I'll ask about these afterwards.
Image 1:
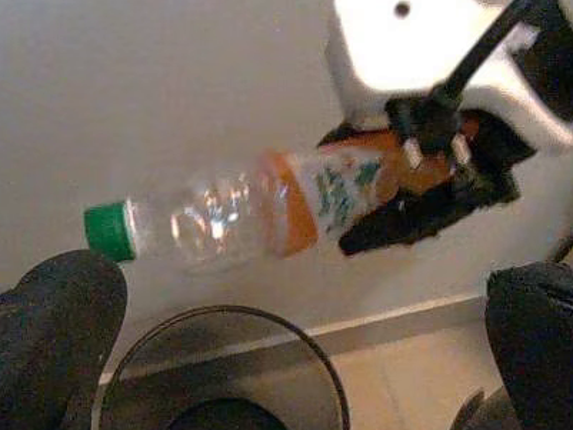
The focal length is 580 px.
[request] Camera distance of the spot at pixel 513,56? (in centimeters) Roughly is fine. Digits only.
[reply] 21
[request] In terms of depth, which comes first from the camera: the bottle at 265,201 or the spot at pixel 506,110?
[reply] spot at pixel 506,110
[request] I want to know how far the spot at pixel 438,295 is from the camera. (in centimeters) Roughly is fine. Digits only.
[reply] 94
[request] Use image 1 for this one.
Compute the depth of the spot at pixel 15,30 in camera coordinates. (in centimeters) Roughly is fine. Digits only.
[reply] 38
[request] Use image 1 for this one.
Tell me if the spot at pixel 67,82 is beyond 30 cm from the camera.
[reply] Yes
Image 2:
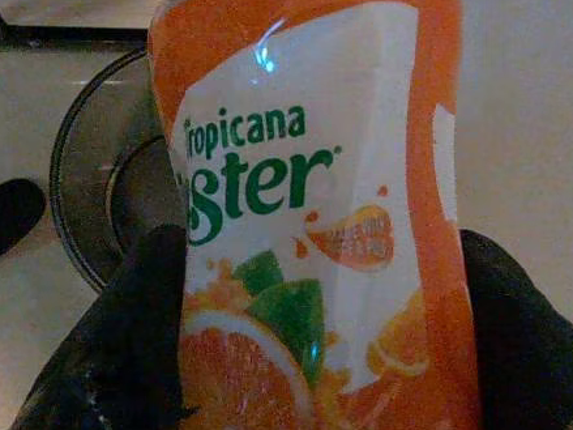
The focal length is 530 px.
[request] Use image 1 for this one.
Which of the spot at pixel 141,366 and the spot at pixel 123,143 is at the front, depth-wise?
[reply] spot at pixel 123,143
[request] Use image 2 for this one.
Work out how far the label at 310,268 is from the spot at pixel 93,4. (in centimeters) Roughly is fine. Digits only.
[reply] 69
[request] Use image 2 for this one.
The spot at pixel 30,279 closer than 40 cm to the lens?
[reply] No
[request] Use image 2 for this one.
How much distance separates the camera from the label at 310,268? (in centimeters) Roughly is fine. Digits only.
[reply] 7
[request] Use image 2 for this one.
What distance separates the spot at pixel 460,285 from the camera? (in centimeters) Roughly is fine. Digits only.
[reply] 7
